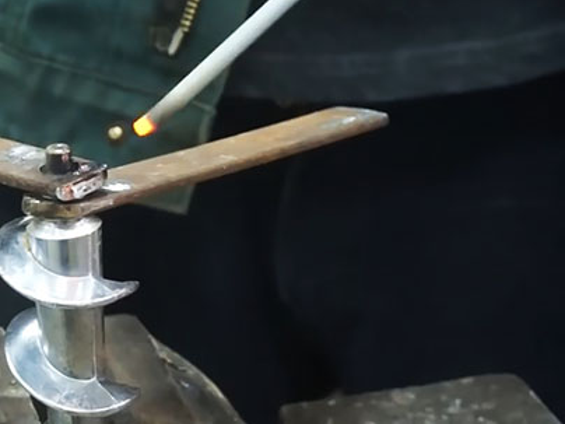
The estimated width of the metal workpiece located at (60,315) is 1.8 inches.
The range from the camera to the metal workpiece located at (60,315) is 23.9 inches.
